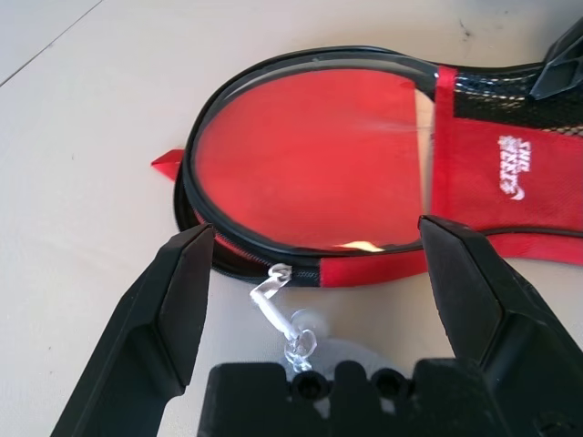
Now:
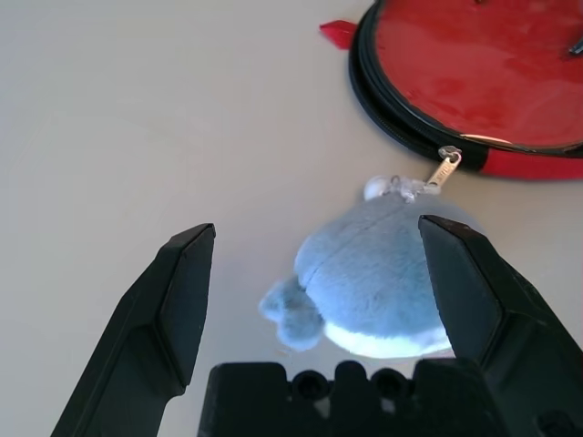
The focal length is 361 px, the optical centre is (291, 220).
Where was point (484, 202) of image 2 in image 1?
[424, 329]
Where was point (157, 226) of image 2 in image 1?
[53, 415]
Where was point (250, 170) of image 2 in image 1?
hidden
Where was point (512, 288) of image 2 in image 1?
on the gripper
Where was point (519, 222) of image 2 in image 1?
hidden
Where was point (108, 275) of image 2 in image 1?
out of view
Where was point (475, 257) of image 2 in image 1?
on the gripper
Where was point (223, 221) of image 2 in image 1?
hidden
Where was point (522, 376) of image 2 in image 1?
on the gripper
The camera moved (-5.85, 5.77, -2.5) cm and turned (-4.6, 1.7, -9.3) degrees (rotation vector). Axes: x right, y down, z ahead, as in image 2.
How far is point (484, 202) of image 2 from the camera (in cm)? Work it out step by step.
Same point in image 1: (424, 329)
Lens distortion: small
Corrected for the turn = (424, 329) rotated by (4.6, -1.7, 9.3) degrees = (393, 316)
Parallax in y = 316 - 202 = 114 px
Pixels from centre = 316 - 220 = 96 px
Depth = (focal length * move down - pixels from centre * move ahead) / parallax = (361 * 5.77 - 96 * (-2.5)) / 114 = (2082.97 - (-240)) / 114 = 2322.97 / 114 = 20.4 cm
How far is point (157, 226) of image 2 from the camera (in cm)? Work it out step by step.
Same point in image 1: (53, 415)
Lens distortion: small
Corrected for the turn = (53, 415) rotated by (4.6, -1.7, 9.3) degrees = (20, 342)
Parallax in x = 20 - 157 = -137 px
Pixels from centre = 20 - 291 = -271 px
Depth = (focal length * move right - pixels from centre * move ahead) / parallax = (361 * (-5.85) - (-271) * (-2.5)) / (-137) = (-2111.85 - 677.5) / (-137) = -2789.35 / (-137) = 20.4 cm
